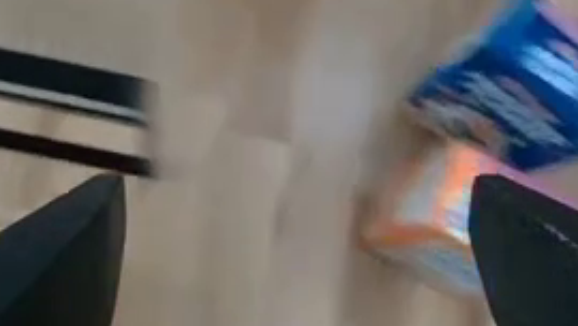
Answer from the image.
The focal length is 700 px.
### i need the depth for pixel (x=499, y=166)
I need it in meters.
Around 0.304 meters.

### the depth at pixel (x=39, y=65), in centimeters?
About 22.3 centimeters.

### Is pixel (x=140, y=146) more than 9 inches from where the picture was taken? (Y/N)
Y

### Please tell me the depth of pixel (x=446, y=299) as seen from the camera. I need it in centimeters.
It's roughly 41.9 centimeters from the lens.

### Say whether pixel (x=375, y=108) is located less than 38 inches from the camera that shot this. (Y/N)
Y

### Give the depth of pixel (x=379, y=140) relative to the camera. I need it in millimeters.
Roughly 427 millimeters.

